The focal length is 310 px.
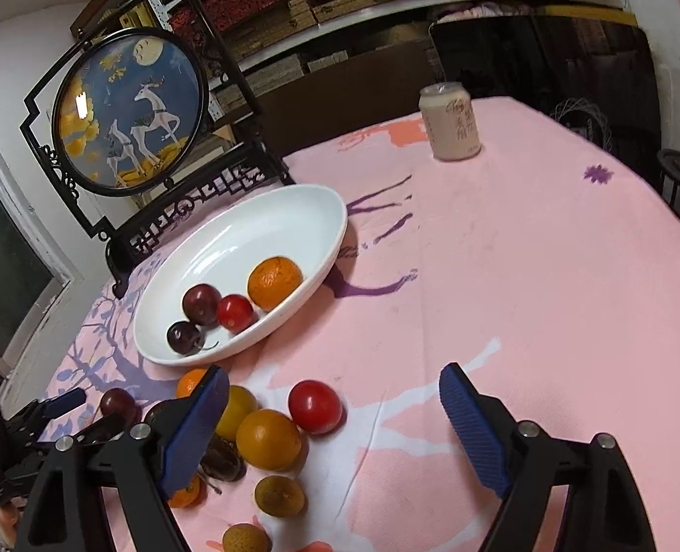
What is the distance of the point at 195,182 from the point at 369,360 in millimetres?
452

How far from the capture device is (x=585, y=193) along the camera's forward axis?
0.656ft

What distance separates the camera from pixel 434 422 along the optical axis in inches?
5.48

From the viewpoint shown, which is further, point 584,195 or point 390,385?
point 584,195

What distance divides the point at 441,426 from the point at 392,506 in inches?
1.91

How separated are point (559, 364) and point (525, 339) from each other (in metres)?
0.027

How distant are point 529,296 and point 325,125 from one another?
1.096 metres

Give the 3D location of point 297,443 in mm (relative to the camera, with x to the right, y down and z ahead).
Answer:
(-22, 89, 145)

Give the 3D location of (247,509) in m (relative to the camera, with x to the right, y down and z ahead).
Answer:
(-0.054, 0.136, 0.133)

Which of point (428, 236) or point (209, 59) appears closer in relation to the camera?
point (428, 236)

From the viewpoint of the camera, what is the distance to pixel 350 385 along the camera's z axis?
177 millimetres

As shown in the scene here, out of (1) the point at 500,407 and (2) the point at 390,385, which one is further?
(2) the point at 390,385

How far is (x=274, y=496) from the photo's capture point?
0.120 metres

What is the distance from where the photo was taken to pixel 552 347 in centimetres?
13.6

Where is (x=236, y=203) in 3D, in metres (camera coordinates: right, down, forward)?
(-0.185, -0.131, 0.512)

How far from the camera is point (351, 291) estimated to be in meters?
0.238

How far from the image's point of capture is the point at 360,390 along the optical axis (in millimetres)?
172

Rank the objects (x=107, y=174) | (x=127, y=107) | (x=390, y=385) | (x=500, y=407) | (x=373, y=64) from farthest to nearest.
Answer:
(x=373, y=64) > (x=107, y=174) > (x=127, y=107) > (x=390, y=385) > (x=500, y=407)

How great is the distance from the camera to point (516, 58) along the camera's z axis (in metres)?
1.499

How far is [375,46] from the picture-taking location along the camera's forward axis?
906 mm

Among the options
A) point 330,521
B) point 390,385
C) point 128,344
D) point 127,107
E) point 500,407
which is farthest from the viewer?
point 127,107

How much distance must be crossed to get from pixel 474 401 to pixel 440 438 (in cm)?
6.6

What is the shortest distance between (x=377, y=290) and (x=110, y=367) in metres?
0.349
